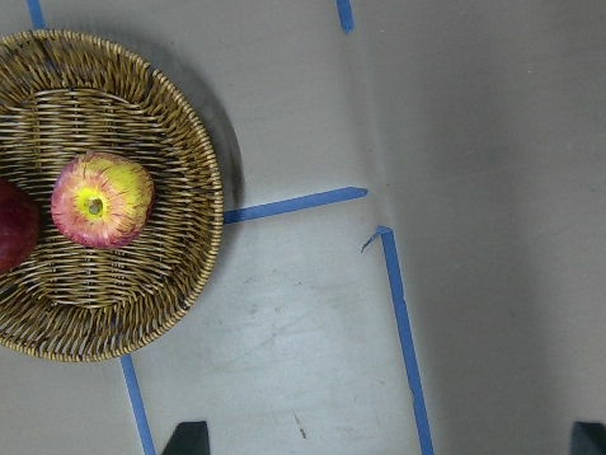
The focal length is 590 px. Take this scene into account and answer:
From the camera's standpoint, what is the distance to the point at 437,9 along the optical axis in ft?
1.438

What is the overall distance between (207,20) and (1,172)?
0.666 feet

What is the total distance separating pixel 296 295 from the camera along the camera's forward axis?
1.556 ft

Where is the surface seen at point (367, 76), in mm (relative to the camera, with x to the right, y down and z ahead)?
(49, -115, 449)

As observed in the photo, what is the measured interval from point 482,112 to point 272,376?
0.881 feet

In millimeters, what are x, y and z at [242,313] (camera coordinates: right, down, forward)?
(-50, 70, 481)

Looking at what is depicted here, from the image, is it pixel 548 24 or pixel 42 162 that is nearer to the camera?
pixel 548 24

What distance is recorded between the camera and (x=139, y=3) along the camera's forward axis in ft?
1.519

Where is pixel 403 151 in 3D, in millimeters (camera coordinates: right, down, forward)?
(78, -58, 452)

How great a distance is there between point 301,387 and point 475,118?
10.03 inches

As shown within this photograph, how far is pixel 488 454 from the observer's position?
18.52 inches

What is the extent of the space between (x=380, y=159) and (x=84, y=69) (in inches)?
9.22

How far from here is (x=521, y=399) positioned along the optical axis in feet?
1.517

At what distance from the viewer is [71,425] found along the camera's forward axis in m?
0.510

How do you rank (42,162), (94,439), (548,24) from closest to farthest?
(548,24)
(42,162)
(94,439)

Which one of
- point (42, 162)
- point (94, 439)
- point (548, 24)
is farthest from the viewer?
point (94, 439)

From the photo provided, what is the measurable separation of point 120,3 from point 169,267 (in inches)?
8.18

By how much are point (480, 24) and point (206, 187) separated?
239mm

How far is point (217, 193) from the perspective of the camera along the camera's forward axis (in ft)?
1.454

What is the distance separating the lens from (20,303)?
0.484 metres

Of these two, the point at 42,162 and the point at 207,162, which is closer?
the point at 207,162

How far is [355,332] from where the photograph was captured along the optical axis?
47.2cm

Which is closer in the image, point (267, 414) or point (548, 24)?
point (548, 24)
